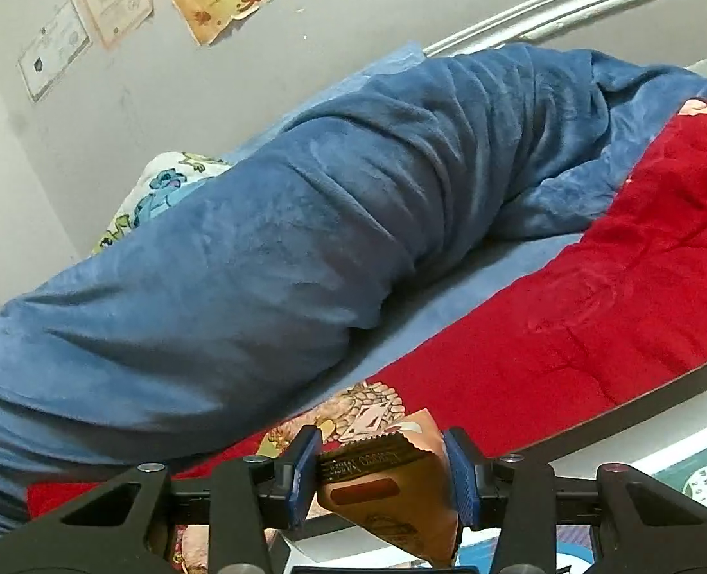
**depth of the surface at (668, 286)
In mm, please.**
About 321 mm.

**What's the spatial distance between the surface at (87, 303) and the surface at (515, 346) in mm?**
About 496 mm.

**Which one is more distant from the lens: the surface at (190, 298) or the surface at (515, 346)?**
The surface at (190, 298).

